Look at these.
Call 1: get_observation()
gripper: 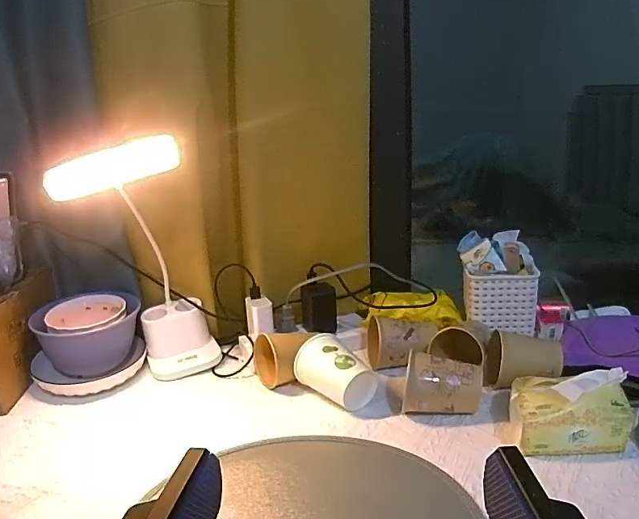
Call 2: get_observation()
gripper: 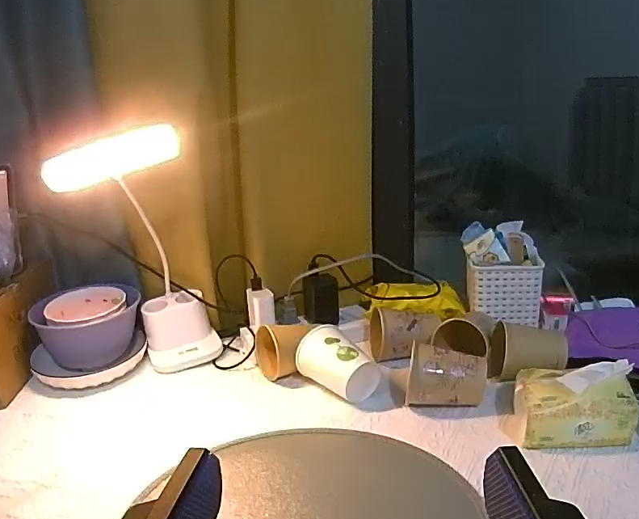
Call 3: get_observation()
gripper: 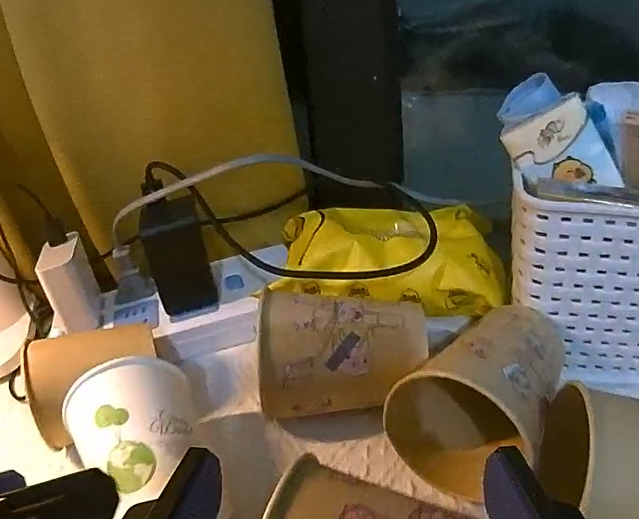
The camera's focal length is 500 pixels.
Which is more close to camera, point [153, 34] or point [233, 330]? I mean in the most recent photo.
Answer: That would be point [153, 34].
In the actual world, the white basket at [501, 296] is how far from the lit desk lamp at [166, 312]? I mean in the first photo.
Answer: Close to 465 millimeters.
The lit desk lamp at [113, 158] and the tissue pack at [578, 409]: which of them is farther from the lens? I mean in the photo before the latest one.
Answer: Looks like the lit desk lamp.
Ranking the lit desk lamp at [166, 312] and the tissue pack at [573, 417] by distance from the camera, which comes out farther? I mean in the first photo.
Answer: The more distant is the lit desk lamp.
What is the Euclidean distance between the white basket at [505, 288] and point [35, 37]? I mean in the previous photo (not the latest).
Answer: 751 millimeters or so.
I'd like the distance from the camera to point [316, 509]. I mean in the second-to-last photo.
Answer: Looks like 378 millimeters.
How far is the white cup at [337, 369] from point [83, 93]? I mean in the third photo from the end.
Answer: That's roughly 482 millimeters.
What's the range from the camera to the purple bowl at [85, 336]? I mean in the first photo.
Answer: About 579 millimeters.
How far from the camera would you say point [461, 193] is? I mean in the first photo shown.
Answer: Approximately 795 millimeters.
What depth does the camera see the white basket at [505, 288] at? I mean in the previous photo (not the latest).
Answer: The depth is 623 millimeters.
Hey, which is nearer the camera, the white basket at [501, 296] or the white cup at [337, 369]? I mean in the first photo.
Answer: The nearer one is the white cup.
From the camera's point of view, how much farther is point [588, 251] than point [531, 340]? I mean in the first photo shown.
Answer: Estimated 333 millimeters.
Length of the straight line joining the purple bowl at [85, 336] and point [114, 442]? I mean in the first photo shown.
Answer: Just about 151 millimeters.
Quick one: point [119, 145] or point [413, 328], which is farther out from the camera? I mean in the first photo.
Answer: Point [413, 328], by depth.
